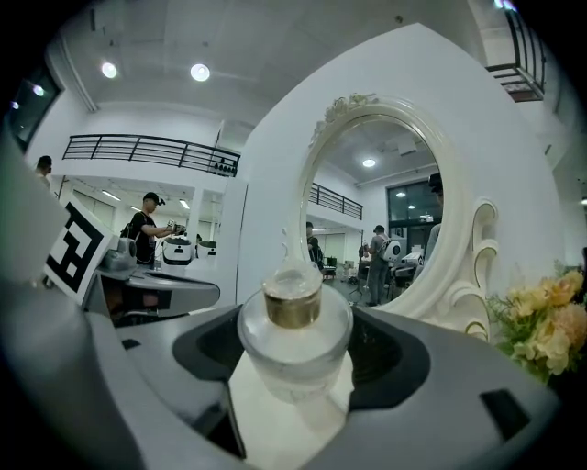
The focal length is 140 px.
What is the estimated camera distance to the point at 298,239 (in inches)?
20.76

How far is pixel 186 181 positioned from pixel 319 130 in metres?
3.731

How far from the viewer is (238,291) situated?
1.554m

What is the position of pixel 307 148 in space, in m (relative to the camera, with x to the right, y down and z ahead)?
(0.046, -0.350, 0.487)

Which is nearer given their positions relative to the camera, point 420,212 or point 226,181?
point 420,212

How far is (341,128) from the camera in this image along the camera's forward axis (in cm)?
39.2

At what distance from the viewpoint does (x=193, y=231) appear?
2828mm

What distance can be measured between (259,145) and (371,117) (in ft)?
5.384

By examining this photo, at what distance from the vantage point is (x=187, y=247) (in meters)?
2.172

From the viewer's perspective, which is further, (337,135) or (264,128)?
(264,128)

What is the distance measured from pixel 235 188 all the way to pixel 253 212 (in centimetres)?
60.4

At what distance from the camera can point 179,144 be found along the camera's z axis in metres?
2.757

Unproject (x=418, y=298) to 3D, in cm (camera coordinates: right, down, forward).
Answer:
(20.1, 10.0, 17.2)

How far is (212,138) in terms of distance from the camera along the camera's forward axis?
353.1 cm

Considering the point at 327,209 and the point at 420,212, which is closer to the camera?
the point at 420,212

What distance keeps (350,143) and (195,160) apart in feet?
14.571

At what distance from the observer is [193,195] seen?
284.9cm

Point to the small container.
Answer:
(293, 332)
